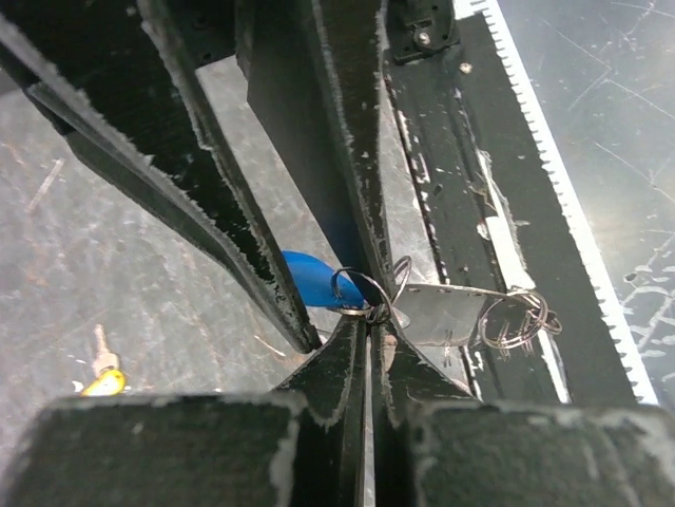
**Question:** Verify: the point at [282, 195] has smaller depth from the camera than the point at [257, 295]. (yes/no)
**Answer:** No.

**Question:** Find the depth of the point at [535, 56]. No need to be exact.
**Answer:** 43cm.

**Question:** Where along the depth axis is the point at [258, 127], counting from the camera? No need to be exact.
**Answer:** 48cm.

